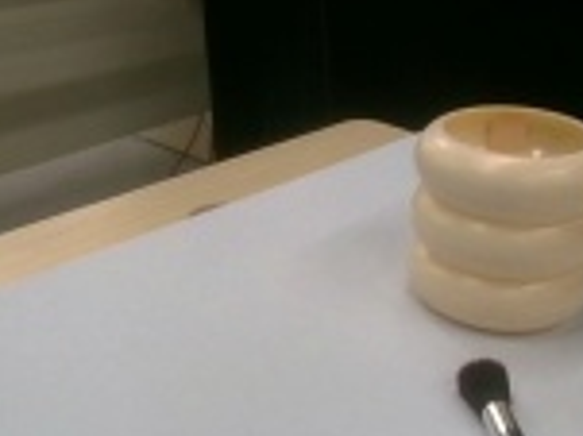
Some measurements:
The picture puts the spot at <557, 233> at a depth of 42.2cm.
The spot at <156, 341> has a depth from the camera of 43.4cm.
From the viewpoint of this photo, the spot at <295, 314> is 46.1cm away.
